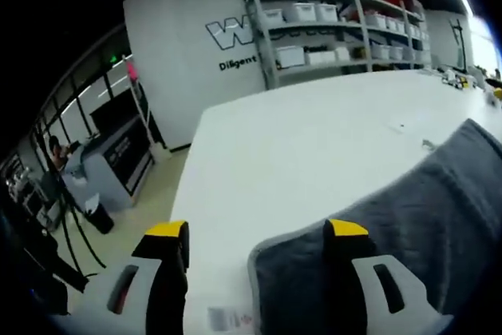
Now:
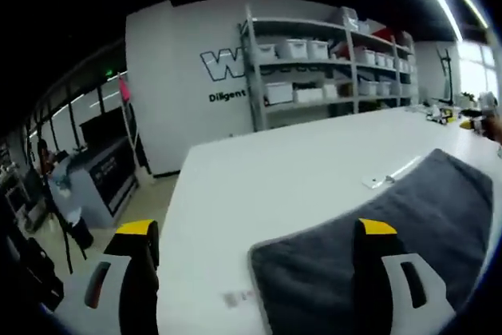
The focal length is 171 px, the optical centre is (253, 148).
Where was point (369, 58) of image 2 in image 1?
[380, 22]
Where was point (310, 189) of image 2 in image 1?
[335, 133]
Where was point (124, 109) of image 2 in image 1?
[133, 90]
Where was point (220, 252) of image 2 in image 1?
[243, 203]
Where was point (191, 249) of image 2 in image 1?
[209, 204]
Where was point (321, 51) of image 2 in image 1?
[330, 14]
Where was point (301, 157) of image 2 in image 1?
[321, 106]
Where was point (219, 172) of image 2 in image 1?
[237, 126]
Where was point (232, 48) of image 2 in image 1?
[238, 16]
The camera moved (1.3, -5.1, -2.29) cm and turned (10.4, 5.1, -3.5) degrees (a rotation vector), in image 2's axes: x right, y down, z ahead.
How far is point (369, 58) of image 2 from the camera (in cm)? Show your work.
Same point in image 1: (380, 22)
Lens distortion: too large to triangulate
Depth by eye ≈ 206.6 cm
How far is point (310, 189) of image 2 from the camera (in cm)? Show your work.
Same point in image 1: (335, 133)
Lens distortion: too large to triangulate
Depth by eye ≈ 35.5 cm
